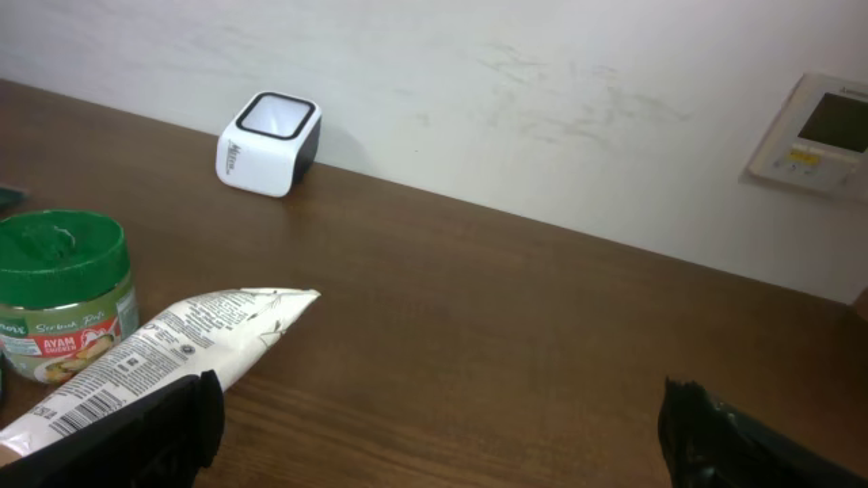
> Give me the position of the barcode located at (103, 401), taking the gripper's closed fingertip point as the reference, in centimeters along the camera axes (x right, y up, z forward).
(-15.6, -4.1, 11.3)
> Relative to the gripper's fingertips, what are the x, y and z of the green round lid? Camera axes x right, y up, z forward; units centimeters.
(-19.4, 2.6, 13.7)
